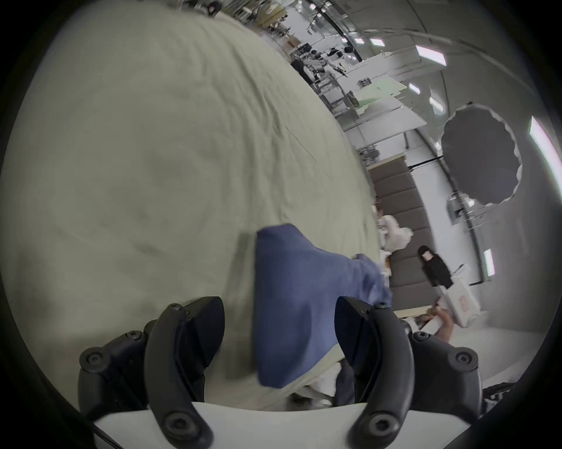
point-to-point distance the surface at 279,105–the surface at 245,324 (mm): 348
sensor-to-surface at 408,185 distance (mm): 964
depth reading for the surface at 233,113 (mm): 161
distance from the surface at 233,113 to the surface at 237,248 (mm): 154
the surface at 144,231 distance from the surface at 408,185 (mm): 1373
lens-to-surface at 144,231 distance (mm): 74
